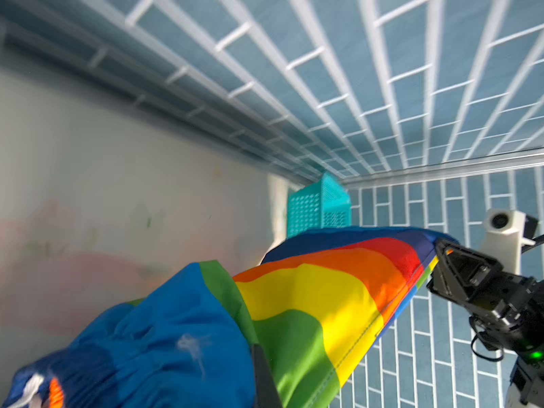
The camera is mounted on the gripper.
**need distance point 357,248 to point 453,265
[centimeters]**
Approximately 15.3 centimeters.

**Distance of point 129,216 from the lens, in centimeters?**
The depth is 26.0 centimeters.

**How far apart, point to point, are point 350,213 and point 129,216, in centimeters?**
Straight line: 65.2 centimeters.

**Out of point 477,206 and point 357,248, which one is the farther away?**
The more distant is point 477,206.

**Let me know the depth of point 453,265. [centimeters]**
30.5 centimeters or so.

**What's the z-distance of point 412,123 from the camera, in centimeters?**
Somewhere near 40.8 centimeters.

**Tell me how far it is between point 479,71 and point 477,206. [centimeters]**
That's roughly 48.8 centimeters.

